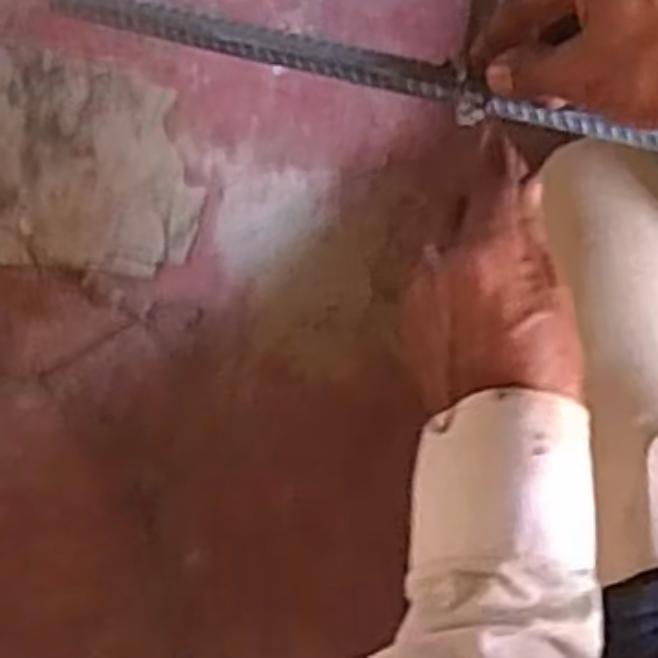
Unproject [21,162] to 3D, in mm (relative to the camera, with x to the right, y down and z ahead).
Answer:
(-227, -125, 863)

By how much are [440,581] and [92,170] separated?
1.666 ft

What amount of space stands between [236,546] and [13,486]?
0.176 meters

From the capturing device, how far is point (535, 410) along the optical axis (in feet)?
1.460

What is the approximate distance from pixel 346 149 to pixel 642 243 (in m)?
0.266

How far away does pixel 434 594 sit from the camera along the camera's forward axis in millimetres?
447

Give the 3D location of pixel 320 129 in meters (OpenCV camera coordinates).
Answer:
(-0.005, -0.144, 0.807)

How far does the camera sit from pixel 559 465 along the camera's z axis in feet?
1.473

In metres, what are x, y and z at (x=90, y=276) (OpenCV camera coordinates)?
(-0.169, -0.039, 0.835)

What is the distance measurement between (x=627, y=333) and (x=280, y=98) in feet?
1.154

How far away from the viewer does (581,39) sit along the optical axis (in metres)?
0.447

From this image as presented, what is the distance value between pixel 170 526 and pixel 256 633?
9.7 centimetres

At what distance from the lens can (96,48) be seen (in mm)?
837

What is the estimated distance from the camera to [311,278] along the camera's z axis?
2.684ft

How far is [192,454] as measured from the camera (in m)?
0.833

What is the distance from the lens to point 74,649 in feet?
2.801

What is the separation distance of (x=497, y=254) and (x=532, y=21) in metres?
0.103

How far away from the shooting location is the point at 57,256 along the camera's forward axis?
851 millimetres
